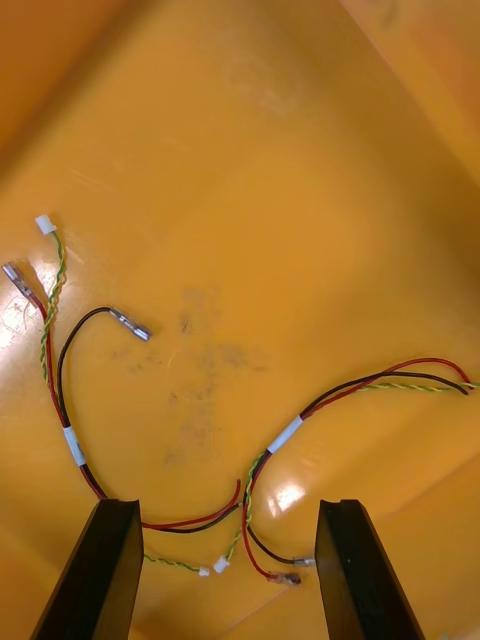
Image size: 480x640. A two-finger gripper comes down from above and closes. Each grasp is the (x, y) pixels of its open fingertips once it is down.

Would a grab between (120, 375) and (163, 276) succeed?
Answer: Yes

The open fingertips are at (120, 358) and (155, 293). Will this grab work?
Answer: Yes

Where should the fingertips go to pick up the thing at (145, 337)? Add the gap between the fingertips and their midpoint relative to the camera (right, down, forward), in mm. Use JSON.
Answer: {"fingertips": [[119, 356], [147, 291]], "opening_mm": 35, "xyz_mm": [-46, 2, 185]}

